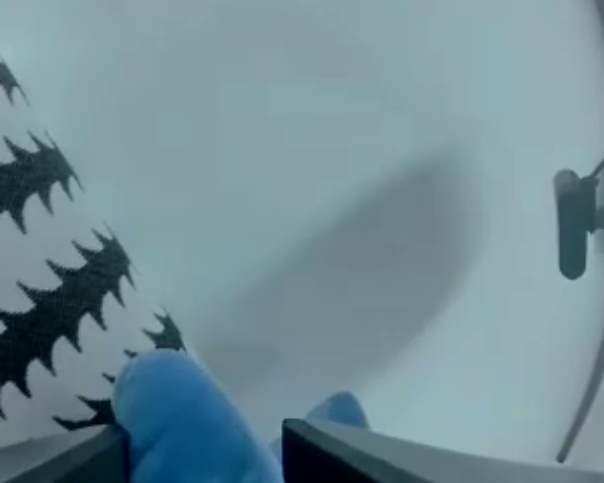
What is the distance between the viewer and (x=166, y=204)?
18.8cm

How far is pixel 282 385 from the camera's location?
0.26 metres

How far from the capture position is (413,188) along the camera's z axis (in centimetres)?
31.7

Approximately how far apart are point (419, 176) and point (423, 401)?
0.937 ft

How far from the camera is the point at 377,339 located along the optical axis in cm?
31.8

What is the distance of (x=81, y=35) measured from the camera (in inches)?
5.69

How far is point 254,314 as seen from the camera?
0.772 ft

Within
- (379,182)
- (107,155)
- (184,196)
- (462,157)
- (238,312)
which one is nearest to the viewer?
(107,155)

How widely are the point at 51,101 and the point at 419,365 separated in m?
0.44

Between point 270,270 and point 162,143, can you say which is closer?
point 162,143

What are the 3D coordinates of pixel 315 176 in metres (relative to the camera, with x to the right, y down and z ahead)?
(0.011, -0.053, 0.250)

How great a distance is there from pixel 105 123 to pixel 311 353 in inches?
9.83

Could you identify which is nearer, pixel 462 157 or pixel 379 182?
pixel 379 182

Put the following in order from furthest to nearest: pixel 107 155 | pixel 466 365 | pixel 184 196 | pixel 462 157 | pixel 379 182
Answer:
1. pixel 466 365
2. pixel 462 157
3. pixel 379 182
4. pixel 184 196
5. pixel 107 155

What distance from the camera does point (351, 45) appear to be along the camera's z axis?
0.26 m

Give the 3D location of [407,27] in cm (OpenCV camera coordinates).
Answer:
(12.0, -22.2, 29.6)

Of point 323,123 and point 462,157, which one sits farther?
point 462,157

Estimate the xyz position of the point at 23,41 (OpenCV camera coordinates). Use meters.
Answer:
(-0.163, -0.138, 0.124)

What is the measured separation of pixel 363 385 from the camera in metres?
0.32

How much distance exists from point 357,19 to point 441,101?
0.434 feet

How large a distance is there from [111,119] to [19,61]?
0.07 m

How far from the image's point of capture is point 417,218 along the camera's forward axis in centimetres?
32.5

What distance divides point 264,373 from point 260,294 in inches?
2.91
